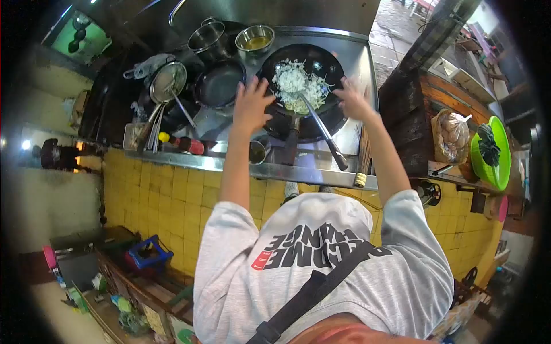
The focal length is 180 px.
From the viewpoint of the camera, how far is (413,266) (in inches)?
6.28

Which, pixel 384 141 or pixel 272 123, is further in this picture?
pixel 272 123

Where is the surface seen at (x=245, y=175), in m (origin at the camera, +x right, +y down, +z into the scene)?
(-0.060, 0.012, 0.393)

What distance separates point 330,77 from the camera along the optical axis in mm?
638

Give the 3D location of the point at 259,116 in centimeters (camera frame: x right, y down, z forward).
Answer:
(-2.9, -12.5, 39.8)

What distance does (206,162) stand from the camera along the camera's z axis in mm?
830

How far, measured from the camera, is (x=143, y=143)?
72.8cm

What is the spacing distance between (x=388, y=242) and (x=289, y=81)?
69.8 cm

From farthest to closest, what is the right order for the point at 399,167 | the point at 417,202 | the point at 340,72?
1. the point at 340,72
2. the point at 399,167
3. the point at 417,202

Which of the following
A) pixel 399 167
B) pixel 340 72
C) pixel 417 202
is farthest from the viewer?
pixel 340 72

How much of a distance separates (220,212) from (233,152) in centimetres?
13.4

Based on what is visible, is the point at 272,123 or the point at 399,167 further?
the point at 272,123

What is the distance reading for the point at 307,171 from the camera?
69.9 centimetres

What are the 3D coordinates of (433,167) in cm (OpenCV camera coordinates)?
(67.7, -0.9, 50.9)

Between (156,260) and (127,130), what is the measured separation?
48.96 inches

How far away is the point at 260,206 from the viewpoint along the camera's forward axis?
4.758 ft

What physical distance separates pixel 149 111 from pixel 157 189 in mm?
1158

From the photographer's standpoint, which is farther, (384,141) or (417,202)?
(384,141)

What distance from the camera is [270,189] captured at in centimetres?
141.5

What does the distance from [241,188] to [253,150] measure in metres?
0.380

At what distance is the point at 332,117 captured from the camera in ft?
2.133

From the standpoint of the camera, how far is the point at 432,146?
503mm

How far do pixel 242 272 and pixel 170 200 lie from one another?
164.6cm
